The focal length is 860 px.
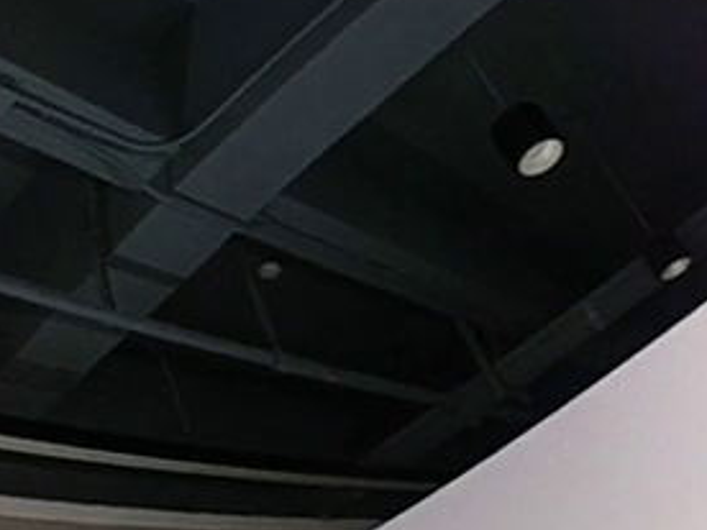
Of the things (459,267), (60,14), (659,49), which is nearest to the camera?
(60,14)

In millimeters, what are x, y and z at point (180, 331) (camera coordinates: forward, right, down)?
(2636, -535, 207)

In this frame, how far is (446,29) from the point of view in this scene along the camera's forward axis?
2.262m

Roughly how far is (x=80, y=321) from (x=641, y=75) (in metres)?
2.292

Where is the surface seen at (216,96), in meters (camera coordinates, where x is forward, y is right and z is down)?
(2.379, -0.390, -0.467)

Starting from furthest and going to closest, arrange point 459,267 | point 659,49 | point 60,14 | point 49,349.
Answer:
point 459,267
point 659,49
point 49,349
point 60,14

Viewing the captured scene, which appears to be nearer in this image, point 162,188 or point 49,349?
point 162,188

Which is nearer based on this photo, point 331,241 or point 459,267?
point 331,241

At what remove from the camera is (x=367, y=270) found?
328.5 centimetres

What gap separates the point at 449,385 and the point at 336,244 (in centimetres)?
123.8

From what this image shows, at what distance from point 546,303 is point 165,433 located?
1.857m

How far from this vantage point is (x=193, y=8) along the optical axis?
8.495ft

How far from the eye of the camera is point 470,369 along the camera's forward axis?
3.992 meters

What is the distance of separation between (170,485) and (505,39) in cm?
214.6

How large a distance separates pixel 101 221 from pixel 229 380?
132.3cm

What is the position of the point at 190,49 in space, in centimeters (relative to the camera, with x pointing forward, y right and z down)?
(252.6, -50.0, -63.7)

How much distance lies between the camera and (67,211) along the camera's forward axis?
2.747 metres

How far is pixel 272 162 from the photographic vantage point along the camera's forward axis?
2.472m

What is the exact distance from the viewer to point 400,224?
3392 millimetres

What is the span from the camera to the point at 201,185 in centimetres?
245.5

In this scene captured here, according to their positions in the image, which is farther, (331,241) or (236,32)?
(331,241)

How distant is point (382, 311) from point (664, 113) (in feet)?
4.928

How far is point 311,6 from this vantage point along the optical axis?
88.12 inches
